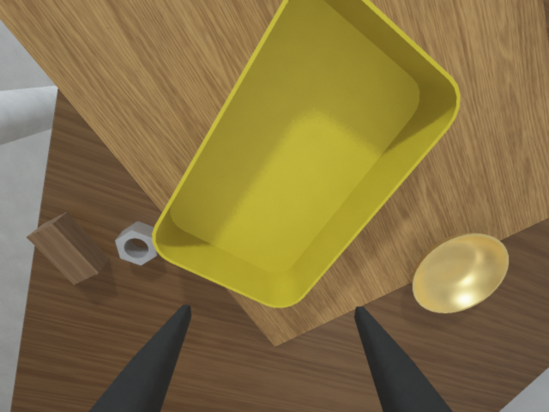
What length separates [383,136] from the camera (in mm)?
304

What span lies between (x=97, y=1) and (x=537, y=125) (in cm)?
43.6

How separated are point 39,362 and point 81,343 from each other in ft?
0.227

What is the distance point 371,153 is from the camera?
31.0 centimetres

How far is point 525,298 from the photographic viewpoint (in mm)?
427

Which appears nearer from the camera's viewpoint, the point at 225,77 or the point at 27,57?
the point at 225,77

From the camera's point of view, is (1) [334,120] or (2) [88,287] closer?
(1) [334,120]

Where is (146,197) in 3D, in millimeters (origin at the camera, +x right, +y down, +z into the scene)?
(-136, -9, 316)

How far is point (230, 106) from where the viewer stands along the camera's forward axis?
280mm

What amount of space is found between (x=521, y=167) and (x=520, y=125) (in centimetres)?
5.0

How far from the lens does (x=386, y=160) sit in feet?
0.982

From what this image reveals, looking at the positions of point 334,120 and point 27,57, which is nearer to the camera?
point 334,120

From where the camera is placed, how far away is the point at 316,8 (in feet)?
0.828

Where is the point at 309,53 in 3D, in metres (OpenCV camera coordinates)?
(0.031, -0.136, 0.266)

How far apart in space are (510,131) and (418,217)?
0.128m

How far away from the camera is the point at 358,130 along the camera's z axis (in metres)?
0.300

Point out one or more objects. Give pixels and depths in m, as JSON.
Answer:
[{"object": "block", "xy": [69, 248], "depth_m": 0.302}, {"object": "bowl", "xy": [459, 272], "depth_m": 0.388}, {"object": "bin", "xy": [305, 149], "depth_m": 0.303}, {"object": "nut", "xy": [131, 248], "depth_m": 0.330}]

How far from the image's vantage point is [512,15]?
10.62 inches
